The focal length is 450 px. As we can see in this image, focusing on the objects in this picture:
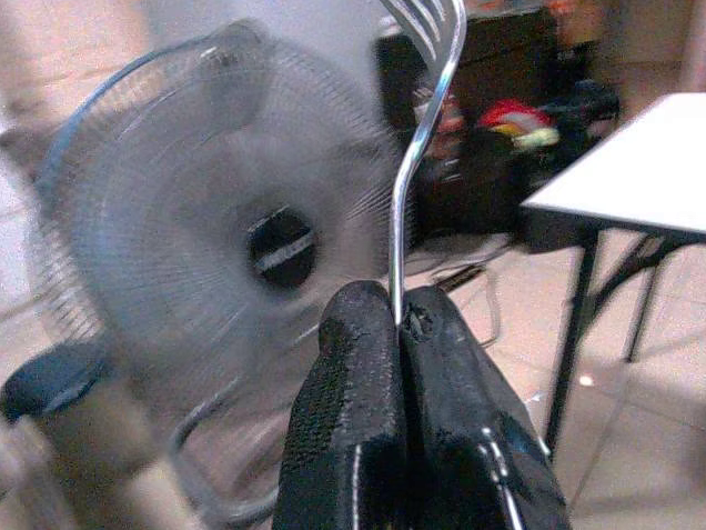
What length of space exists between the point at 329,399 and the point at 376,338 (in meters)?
0.012

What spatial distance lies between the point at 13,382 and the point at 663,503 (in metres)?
1.204

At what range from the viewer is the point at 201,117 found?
1.245 feet

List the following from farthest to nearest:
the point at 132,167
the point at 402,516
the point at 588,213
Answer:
the point at 588,213, the point at 132,167, the point at 402,516

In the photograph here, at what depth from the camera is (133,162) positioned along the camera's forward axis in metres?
0.361

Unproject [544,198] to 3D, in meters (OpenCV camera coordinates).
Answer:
(0.259, -0.090, 0.607)

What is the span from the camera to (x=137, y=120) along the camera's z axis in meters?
0.360

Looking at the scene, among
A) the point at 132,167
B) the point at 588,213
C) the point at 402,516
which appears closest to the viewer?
the point at 402,516

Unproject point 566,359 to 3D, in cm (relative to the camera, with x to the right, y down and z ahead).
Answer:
(32.0, 14.2, 67.2)

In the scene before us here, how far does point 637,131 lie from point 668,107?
0.136 meters

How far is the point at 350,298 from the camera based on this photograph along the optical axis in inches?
3.45

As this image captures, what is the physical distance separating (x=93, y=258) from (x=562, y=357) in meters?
0.629

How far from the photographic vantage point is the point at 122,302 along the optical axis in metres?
0.360

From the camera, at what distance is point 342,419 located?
0.198 feet

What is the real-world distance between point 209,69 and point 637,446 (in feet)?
3.259

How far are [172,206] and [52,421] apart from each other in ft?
2.381

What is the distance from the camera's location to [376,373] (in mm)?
64

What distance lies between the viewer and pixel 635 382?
0.991 m

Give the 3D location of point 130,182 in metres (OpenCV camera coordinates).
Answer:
(-0.177, -0.065, 0.360)

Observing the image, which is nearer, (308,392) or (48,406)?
(308,392)

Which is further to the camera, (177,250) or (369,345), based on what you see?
(177,250)

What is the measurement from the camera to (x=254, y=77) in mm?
399

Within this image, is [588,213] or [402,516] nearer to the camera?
[402,516]
